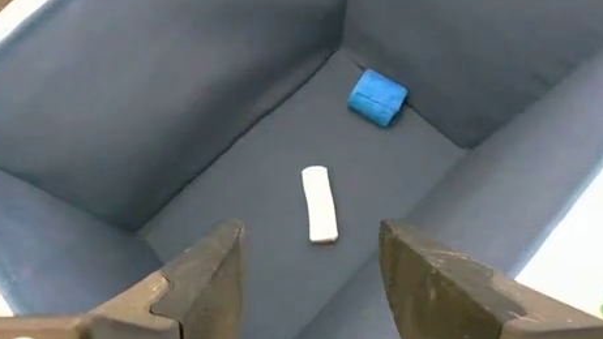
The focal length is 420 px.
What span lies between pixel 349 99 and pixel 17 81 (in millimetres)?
330

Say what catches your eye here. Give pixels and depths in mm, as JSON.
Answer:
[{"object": "white tube", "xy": [319, 202], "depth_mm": 448}, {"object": "blue block", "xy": [377, 95], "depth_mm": 473}]

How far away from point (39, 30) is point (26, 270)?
0.15 metres

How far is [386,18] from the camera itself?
0.44 meters

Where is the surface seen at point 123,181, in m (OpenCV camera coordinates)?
(-0.163, 0.011, 0.377)

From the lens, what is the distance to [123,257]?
34.0 cm

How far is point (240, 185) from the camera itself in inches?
18.38

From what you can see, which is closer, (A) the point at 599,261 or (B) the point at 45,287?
(B) the point at 45,287

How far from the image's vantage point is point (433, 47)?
0.42 meters

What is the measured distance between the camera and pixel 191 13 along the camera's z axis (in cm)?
33.4

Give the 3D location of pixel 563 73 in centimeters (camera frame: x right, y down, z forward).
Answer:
(20.4, -7.5, 33.9)

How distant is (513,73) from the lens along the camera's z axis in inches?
14.69

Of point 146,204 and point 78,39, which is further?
point 146,204

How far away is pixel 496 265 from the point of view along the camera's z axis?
218 mm

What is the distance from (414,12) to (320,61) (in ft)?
0.44

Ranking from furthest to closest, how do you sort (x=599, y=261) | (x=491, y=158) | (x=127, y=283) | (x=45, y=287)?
(x=599, y=261), (x=491, y=158), (x=127, y=283), (x=45, y=287)

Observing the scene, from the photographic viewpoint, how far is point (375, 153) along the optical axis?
48.1 centimetres

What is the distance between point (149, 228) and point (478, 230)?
32.7 centimetres
